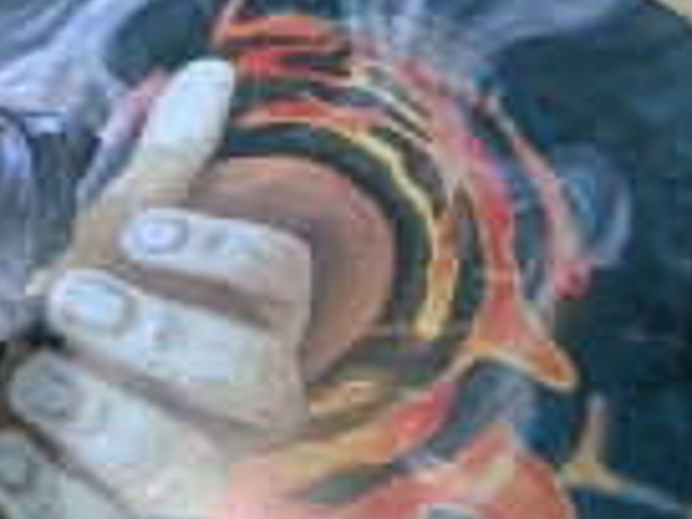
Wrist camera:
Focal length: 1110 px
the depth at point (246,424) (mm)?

85 millimeters

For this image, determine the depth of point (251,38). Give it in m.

0.107 meters

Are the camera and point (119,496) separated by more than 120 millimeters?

no

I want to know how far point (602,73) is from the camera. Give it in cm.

10.2 centimeters

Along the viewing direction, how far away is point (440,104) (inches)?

4.0 inches

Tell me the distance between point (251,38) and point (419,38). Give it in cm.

1.7 centimeters

